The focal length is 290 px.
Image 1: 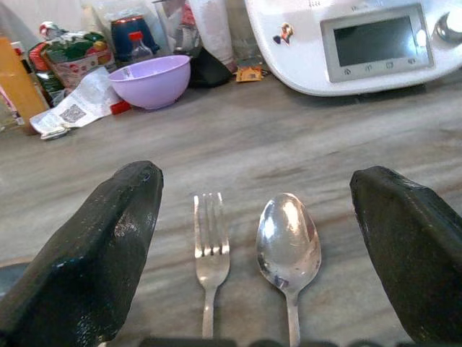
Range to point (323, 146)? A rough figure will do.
It's 12 inches away.
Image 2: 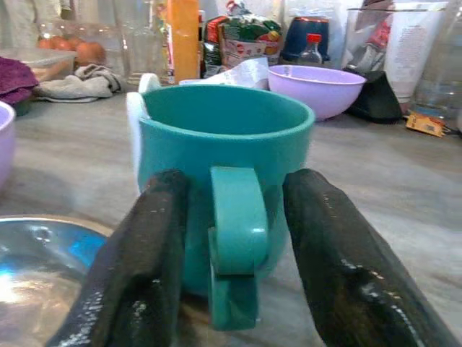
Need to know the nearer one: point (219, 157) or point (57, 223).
It's point (219, 157).
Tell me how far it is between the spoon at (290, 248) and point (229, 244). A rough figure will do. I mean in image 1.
I'd say 2 inches.
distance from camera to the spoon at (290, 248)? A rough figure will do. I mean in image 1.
Around 7 inches.
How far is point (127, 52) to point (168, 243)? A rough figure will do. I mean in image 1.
Somewhere around 18 inches.
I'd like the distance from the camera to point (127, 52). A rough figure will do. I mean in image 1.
About 22 inches.
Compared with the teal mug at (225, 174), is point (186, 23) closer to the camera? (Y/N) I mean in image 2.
N
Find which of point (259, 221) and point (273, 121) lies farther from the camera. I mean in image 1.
Point (273, 121) is farther.
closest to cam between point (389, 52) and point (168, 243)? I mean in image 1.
The closer one is point (168, 243).
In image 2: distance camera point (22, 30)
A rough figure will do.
33 inches.
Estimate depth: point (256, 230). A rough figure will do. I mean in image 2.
3 inches, roughly.
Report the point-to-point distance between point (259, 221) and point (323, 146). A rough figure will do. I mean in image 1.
Just about 5 inches.
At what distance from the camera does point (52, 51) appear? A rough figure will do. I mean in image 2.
23 inches, roughly.
